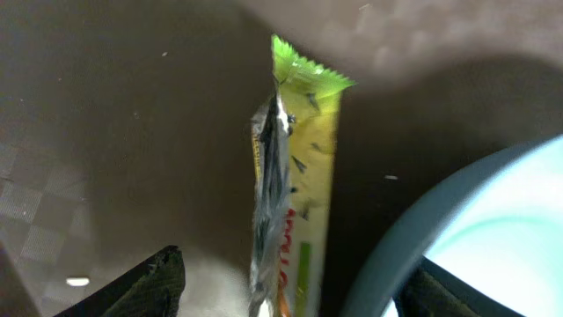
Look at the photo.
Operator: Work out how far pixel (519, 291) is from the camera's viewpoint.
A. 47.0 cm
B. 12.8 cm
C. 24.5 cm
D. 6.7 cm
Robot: B.
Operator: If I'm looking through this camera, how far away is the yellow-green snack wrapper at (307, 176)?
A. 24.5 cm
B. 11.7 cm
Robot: B.
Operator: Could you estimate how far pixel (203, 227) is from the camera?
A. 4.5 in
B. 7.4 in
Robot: A.
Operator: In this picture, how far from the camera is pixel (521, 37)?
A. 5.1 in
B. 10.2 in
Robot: A.
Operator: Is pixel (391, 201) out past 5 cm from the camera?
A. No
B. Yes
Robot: B.
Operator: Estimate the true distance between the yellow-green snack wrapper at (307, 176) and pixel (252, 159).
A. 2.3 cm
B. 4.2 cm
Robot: A.
